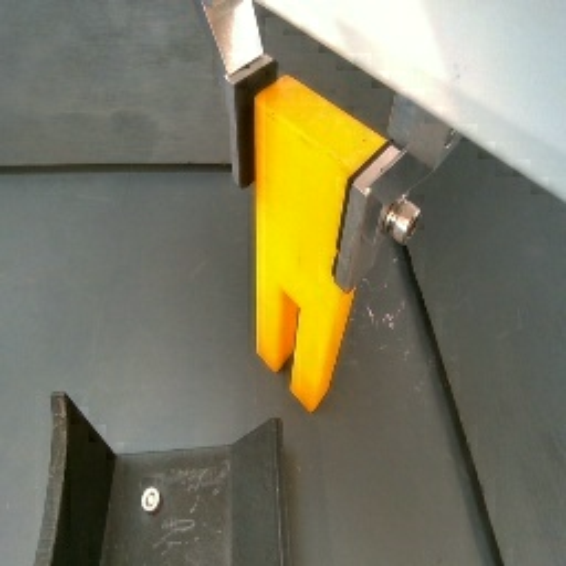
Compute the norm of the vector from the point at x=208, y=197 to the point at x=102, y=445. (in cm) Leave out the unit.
19
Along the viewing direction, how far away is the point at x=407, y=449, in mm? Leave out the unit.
224
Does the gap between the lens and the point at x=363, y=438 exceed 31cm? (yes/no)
no
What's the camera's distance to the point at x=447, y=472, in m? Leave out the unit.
0.22
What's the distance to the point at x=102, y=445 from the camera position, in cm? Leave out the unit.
19
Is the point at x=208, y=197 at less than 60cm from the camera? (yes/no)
yes
